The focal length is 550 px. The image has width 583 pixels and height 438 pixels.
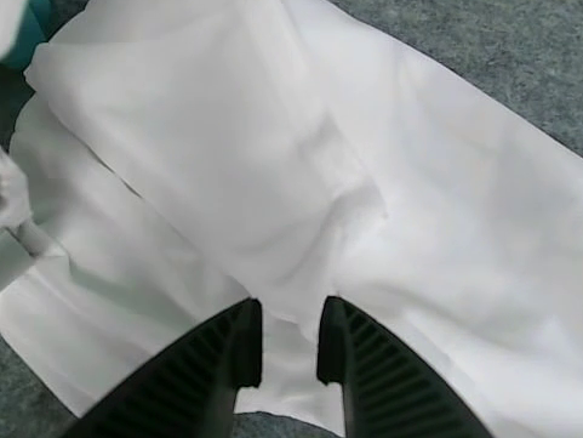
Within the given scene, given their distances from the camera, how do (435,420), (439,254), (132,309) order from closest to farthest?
(435,420), (132,309), (439,254)

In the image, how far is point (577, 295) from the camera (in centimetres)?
18.9

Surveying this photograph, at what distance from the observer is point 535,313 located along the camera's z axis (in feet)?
0.614

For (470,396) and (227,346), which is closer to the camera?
(227,346)

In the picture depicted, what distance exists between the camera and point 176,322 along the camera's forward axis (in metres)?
0.158

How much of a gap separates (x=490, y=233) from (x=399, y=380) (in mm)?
116

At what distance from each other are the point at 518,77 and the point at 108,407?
202 millimetres

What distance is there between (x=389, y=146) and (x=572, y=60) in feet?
0.298

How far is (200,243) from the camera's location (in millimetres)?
160

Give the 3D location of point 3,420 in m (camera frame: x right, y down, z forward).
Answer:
(-0.097, 0.067, 0.190)

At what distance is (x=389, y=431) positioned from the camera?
88 mm

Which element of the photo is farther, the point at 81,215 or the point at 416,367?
the point at 81,215

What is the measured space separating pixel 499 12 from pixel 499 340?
0.143 m

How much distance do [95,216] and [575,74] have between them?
194mm

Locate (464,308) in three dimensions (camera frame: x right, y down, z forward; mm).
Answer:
(60, 31, 189)

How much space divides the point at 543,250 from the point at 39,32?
0.220 meters

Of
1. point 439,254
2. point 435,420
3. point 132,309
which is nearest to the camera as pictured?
point 435,420

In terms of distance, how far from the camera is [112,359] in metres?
0.159

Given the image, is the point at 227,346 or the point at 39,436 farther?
the point at 39,436

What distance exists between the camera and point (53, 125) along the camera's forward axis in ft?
0.560

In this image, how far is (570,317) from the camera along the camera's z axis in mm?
186

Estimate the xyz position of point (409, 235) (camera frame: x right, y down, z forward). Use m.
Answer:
(0.043, 0.006, 0.198)

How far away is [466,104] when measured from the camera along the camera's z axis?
0.722ft
